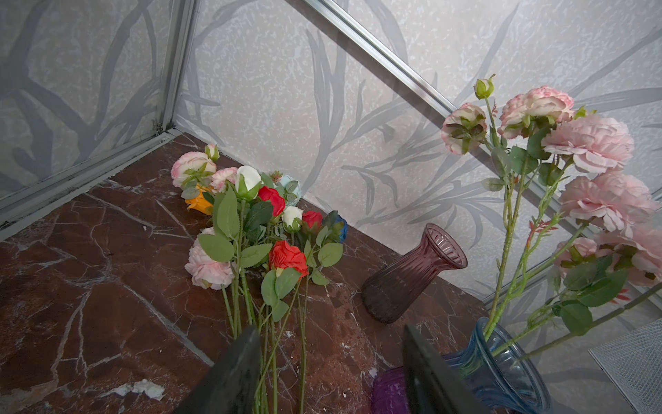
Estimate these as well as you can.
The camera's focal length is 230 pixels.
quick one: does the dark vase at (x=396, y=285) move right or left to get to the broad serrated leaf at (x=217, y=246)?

Left

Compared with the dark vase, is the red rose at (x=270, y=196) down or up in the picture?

Up

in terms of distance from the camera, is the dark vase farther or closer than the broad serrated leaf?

Farther

